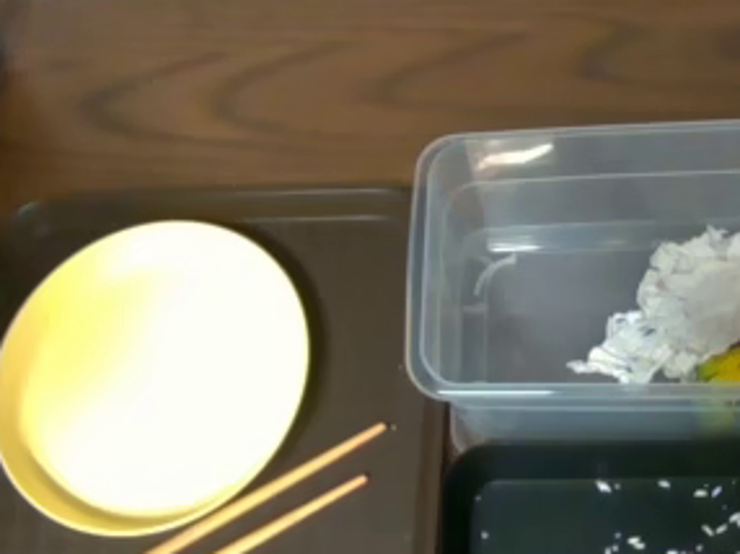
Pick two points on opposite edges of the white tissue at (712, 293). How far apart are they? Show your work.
Real size ≈ 6.0 cm
Opposite edges: (689, 241), (734, 343)
Size in pixels = √((734 - 689)² + (343 - 241)²) = 111 px
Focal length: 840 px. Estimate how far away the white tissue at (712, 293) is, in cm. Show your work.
Depth = focal length · real size / size in pixels = 840 · 6.0 / 111 = 45.4 cm
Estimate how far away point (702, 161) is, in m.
0.41
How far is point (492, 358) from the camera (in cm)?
46.1
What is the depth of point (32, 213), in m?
0.53
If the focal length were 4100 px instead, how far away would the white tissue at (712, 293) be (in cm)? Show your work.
Depth = focal length · real size / size in pixels = 4100 · 6.0 / 111 = 221.6 cm
